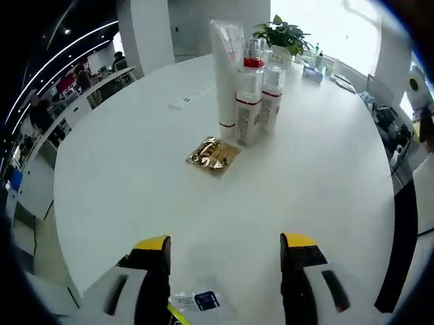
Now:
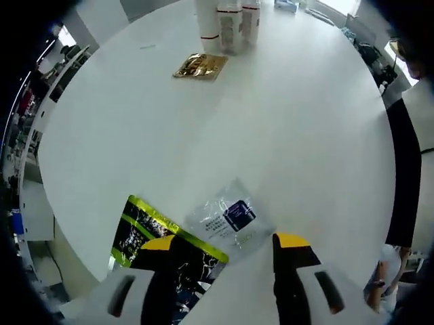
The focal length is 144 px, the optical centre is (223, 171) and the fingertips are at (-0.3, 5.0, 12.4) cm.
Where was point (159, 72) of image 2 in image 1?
[175, 148]
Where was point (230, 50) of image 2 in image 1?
[244, 142]
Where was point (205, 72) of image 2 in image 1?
[214, 165]
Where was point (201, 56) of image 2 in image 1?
[216, 142]
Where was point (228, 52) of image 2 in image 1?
[242, 143]
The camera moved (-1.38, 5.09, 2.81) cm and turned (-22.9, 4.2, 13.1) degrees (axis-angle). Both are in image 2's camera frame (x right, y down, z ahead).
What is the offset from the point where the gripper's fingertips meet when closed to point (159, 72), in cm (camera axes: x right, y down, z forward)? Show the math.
In image 1: (175, 148)
Lens distortion: too large to triangulate
Depth ~ 16.7 cm
Right of the camera ~ -10.0 cm
Down from the camera ~ -15.5 cm
From the fingertips = (right, down, depth) - fingertips = (-10.0, -15.5, 16.7) - (-0.3, 5.0, 12.4) = (-9.7, -20.5, 4.3) cm
Between the fingers? no
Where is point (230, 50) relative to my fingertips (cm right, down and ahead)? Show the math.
In image 1: (244, 142)
Lens distortion: too large to triangulate
Depth ~ 15.6 cm
Right of the camera ~ 1.1 cm
Down from the camera ~ -18.1 cm
From the fingertips = (right, down, depth) - fingertips = (1.1, -18.1, 15.6) - (-0.3, 5.0, 12.4) = (1.4, -23.1, 3.2) cm
Between the fingers? no
